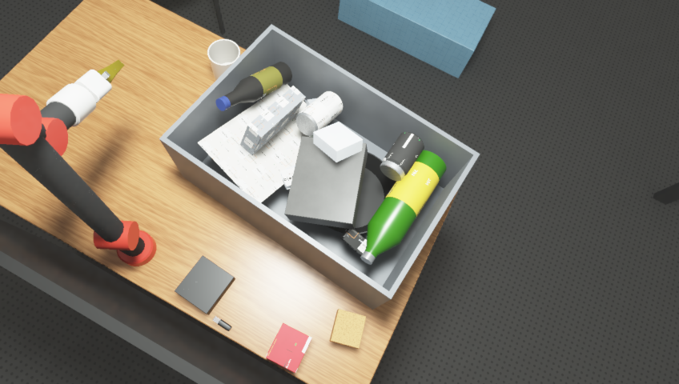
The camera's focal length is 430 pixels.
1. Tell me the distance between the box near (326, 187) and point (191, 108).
0.352 m
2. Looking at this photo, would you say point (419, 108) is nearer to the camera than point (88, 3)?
No
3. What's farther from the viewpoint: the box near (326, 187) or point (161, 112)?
Point (161, 112)
